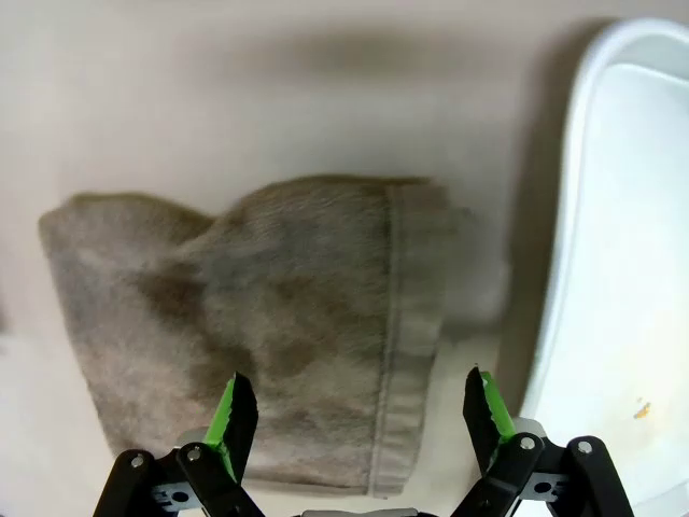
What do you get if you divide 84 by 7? Dividing 84 by 7 gives 12.
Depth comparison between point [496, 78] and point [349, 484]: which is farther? point [349, 484]
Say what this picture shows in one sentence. A stained, folded brownish-grey towel lies on a pale surface beside a white tray-like object, with two black and green gripper fingers at the bottom edge.
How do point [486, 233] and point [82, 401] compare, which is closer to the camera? point [486, 233]
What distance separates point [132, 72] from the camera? 12.1cm
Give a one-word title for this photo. Towel
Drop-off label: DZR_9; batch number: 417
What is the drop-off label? DZR_9
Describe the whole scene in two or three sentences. A worn brownish-grey cloth with dark stains lies on a light-coloured surface. To its right is part of a smooth white container or tray with a small orange-brown mark on it. Two black gripper fingers with green on their inner sides reach in from the bottom of the view.
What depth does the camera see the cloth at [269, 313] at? 14.3cm
